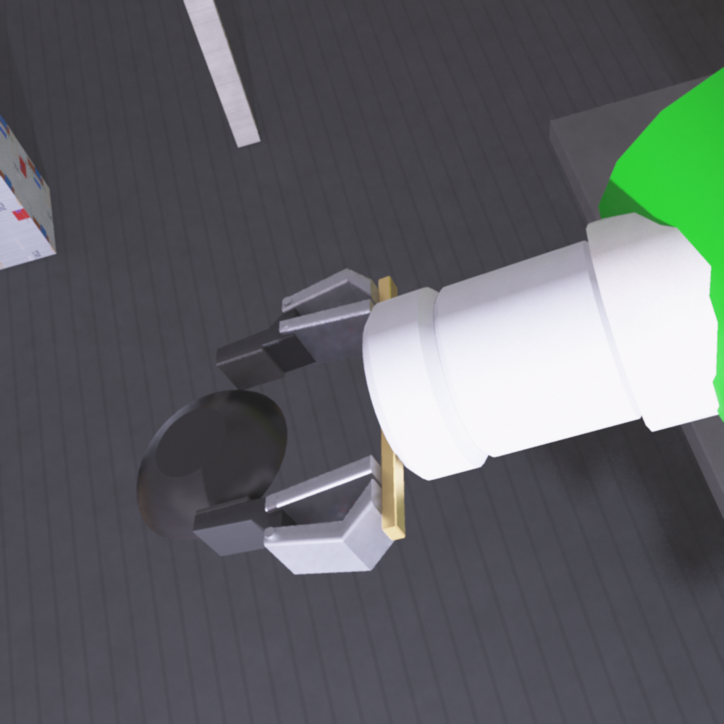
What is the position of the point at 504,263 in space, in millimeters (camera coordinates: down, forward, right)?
(-167, 1649, 241)

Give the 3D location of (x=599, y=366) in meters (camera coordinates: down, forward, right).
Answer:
(0.002, 0.347, 0.084)

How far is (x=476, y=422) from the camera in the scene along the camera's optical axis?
366 mm

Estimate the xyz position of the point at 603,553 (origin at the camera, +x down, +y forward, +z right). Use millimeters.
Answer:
(274, 1393, 345)

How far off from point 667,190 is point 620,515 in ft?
3.752

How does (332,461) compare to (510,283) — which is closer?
(510,283)

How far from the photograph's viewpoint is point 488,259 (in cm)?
165.7

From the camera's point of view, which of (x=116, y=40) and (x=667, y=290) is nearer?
(x=667, y=290)

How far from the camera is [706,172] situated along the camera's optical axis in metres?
0.328

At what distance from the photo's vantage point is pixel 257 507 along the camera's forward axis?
38.7cm

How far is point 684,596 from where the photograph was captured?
1.349m

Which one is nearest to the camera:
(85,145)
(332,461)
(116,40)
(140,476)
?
(140,476)

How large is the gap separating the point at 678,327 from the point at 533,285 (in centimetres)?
5.5

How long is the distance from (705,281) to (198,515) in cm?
21.5

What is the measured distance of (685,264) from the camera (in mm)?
330

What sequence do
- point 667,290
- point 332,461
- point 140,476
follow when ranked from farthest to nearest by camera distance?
point 332,461
point 140,476
point 667,290

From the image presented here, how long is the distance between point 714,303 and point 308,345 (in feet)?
0.621

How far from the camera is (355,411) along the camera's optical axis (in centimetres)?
155.5

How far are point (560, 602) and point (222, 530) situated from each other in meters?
1.067

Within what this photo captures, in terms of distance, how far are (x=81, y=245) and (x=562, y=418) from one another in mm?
1567

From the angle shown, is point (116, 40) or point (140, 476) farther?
point (116, 40)

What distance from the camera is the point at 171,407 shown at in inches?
63.18

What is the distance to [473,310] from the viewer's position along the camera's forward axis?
1.200 ft
